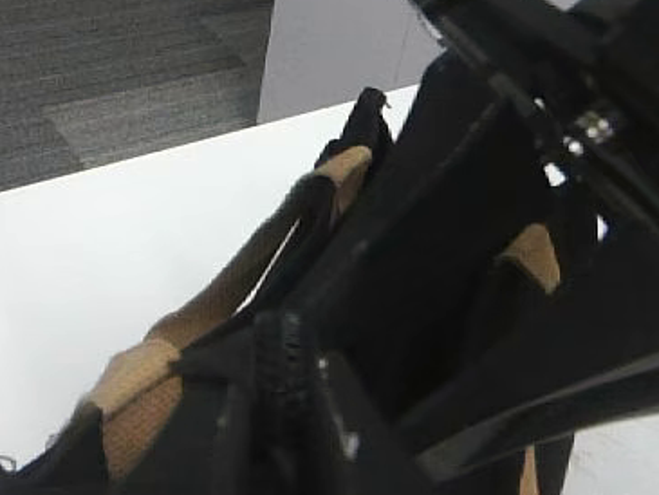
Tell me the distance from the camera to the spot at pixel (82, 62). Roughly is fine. ~2082 millimetres.
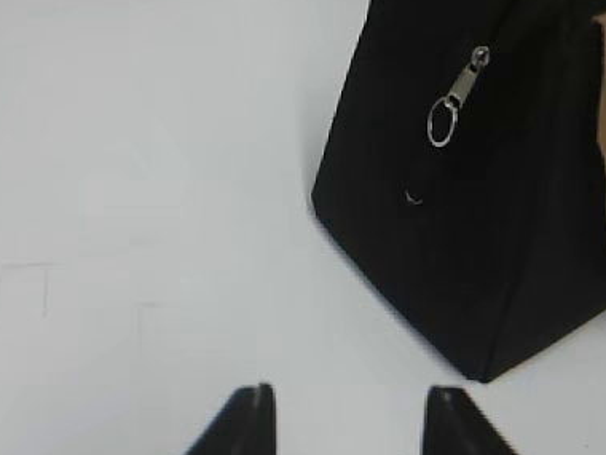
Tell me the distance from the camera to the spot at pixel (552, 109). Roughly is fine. ~292 millimetres.
